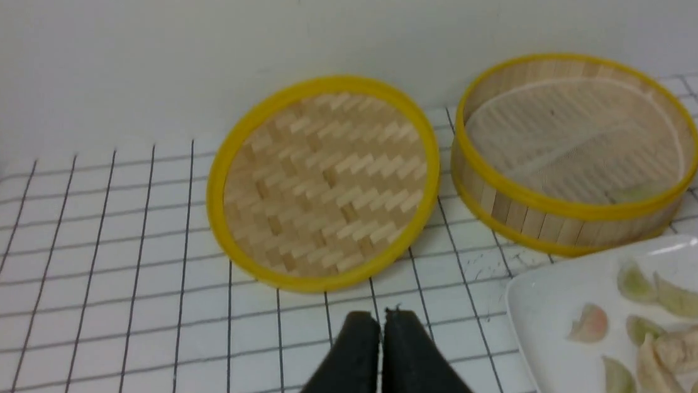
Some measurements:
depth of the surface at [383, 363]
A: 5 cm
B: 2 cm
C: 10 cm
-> C: 10 cm
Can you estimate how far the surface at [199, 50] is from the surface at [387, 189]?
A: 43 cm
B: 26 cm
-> B: 26 cm
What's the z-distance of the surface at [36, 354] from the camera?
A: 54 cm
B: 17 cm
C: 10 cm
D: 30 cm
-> A: 54 cm
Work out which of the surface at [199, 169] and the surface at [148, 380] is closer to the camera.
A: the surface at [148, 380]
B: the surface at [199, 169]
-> A: the surface at [148, 380]
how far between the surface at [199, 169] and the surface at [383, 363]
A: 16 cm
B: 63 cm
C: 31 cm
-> B: 63 cm
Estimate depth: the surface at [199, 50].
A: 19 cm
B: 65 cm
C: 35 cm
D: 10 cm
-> B: 65 cm
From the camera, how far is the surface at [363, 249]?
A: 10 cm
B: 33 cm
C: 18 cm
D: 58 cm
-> D: 58 cm
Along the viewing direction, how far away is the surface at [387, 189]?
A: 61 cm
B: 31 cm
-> A: 61 cm
